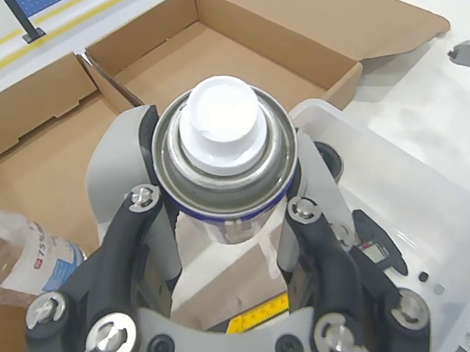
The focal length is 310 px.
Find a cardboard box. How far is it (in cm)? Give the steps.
Position in the image: (289, 29)
Edges: (105, 35), (441, 32)
Apparent size = √((441 − 105)² + (35 − 32)²) = 336 px
Real size ≈ 48.4 cm
Depth = focal length × real size / apparent size = 310 × 48.4 / 336 = 44.7 cm
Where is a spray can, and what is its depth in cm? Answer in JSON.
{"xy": [223, 146], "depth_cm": 8.7}
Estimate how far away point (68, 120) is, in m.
0.447
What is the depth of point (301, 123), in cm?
31.1
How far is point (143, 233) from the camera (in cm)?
8.9
